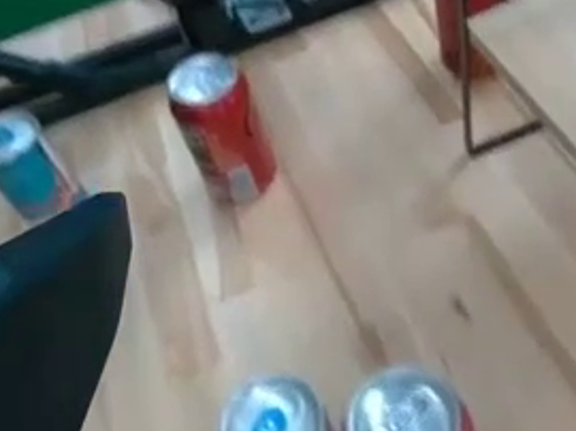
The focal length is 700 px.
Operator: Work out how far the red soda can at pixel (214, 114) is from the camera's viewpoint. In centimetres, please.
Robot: 52.4 centimetres
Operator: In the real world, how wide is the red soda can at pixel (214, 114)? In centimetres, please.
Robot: 6.0 centimetres
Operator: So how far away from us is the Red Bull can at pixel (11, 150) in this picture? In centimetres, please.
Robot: 50.5 centimetres
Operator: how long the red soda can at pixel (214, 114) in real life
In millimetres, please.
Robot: 131 millimetres
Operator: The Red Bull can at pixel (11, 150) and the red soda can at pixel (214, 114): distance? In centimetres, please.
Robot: 14.8 centimetres
